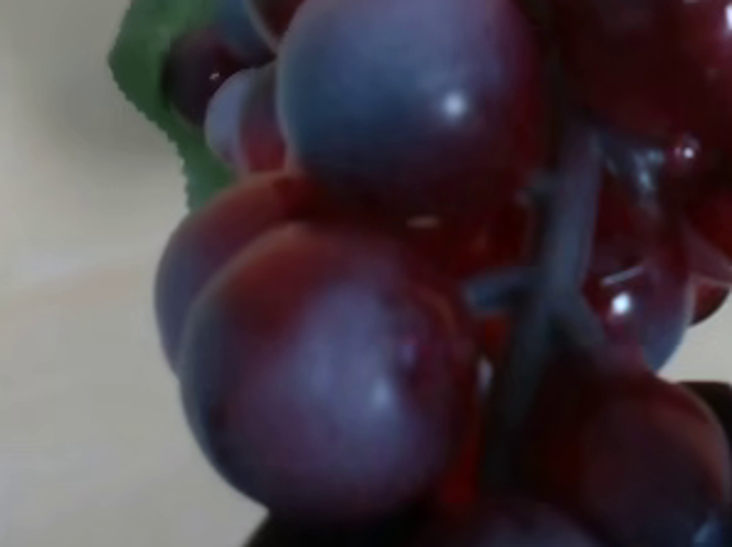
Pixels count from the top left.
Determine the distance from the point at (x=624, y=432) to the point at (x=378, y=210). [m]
about 0.022 metres
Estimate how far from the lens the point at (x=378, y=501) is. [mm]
about 95 millimetres
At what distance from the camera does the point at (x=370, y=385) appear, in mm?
about 92 millimetres
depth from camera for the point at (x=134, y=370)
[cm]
about 33.8 centimetres
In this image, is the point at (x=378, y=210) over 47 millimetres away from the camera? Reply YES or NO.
YES
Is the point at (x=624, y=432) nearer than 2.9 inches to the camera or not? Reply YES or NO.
NO
